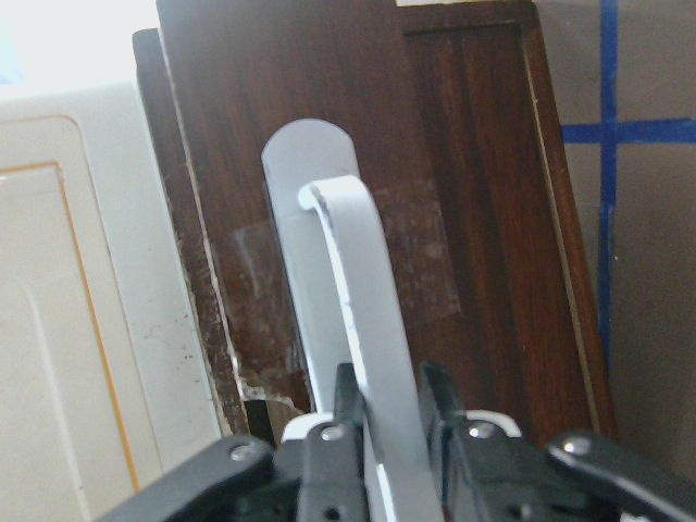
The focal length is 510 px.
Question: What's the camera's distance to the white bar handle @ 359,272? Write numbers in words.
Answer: Thirteen centimetres.

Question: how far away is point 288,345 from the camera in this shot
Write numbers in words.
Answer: Seventeen centimetres.

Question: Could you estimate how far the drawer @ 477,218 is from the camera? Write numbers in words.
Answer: Twenty-six centimetres.

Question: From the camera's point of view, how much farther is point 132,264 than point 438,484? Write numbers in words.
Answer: Nine centimetres.

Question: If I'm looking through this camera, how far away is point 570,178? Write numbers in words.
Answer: Twenty-seven centimetres.

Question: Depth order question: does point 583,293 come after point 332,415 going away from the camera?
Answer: Yes.

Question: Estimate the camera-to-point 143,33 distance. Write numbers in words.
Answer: Twenty-two centimetres.

